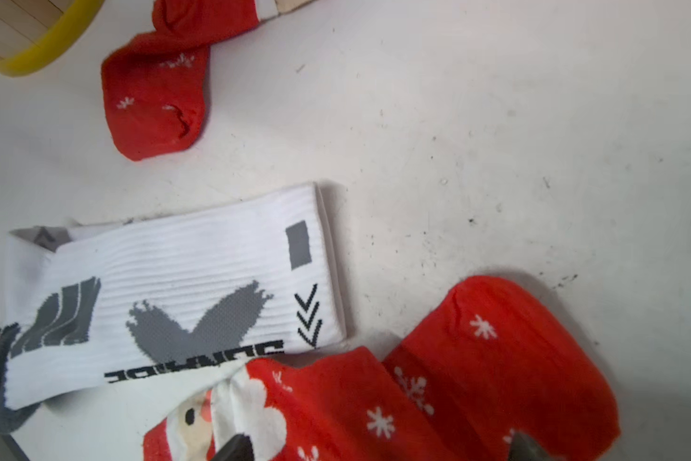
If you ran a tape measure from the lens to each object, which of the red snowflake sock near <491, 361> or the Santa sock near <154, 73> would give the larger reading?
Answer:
The Santa sock
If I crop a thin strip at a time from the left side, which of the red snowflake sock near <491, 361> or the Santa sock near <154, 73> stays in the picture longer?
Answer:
The red snowflake sock
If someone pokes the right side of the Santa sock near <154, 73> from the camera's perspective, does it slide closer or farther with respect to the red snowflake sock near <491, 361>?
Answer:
Farther
